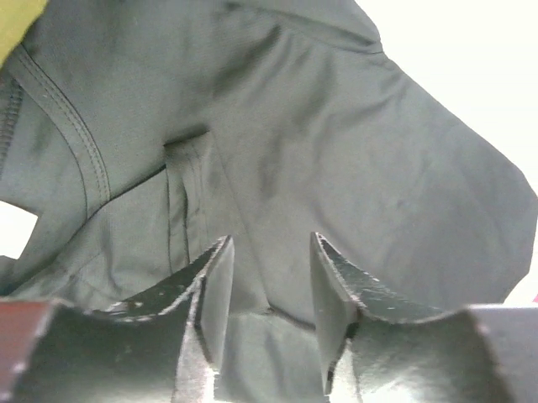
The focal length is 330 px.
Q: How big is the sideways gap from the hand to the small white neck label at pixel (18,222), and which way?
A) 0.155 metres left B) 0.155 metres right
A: A
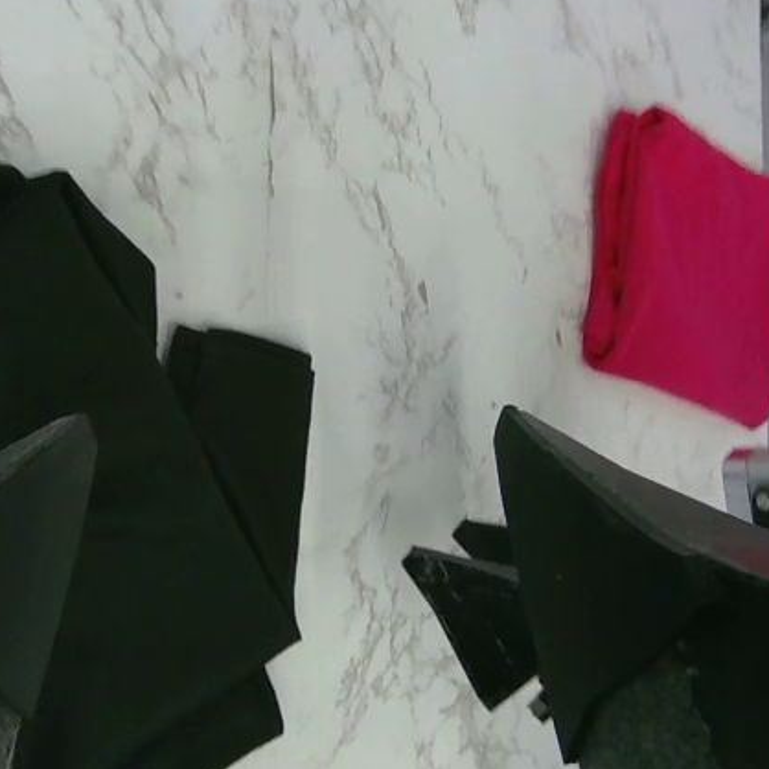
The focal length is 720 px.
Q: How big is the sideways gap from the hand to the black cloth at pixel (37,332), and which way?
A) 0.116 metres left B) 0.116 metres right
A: A
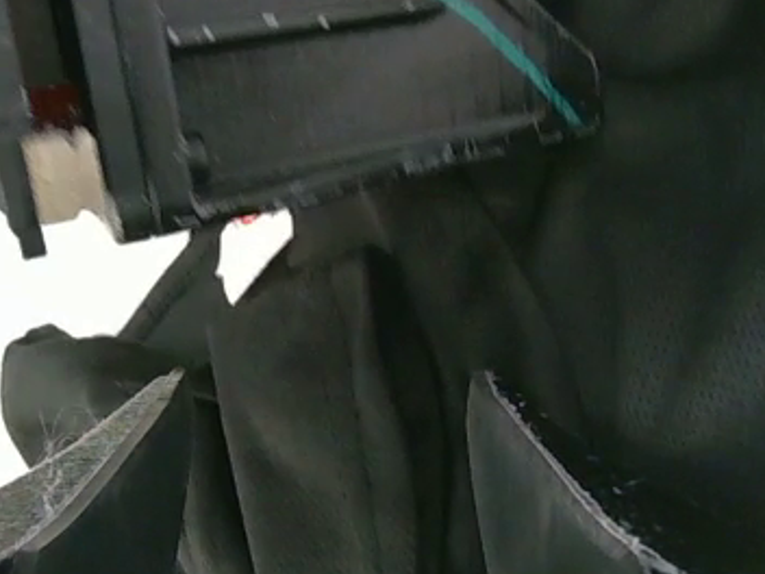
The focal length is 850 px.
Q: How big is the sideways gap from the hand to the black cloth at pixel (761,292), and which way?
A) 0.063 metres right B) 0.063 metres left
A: A
